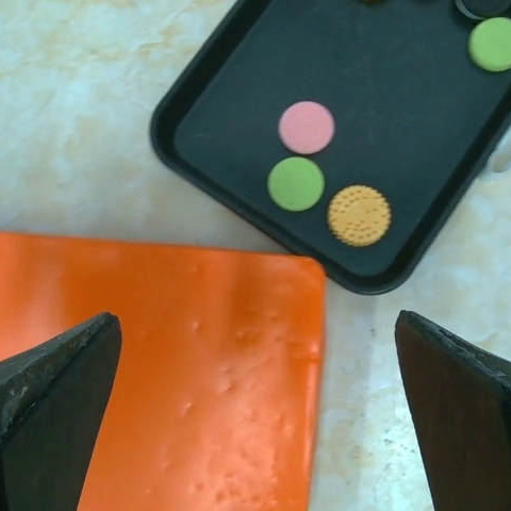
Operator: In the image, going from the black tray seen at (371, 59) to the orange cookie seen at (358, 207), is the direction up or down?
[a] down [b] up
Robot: a
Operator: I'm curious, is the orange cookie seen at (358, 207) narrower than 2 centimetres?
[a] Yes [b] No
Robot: b
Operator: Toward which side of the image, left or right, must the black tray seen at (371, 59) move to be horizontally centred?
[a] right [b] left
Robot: b
